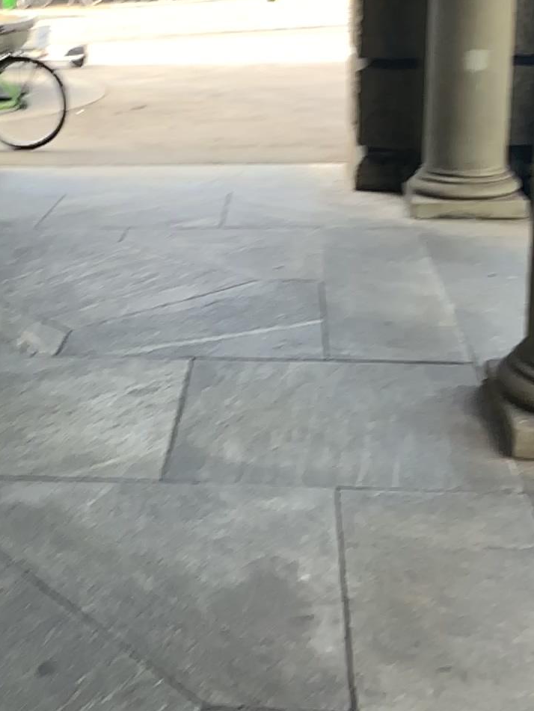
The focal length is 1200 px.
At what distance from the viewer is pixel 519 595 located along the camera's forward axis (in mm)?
2837

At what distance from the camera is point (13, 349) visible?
4.32 meters

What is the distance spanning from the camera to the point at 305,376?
4102mm

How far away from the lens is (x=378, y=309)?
4753 mm

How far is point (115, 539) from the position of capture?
304 cm

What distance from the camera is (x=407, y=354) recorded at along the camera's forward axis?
4.31 metres

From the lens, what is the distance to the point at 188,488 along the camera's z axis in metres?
3.31

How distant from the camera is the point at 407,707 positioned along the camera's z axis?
244 cm

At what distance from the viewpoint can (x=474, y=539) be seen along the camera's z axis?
3.08 meters
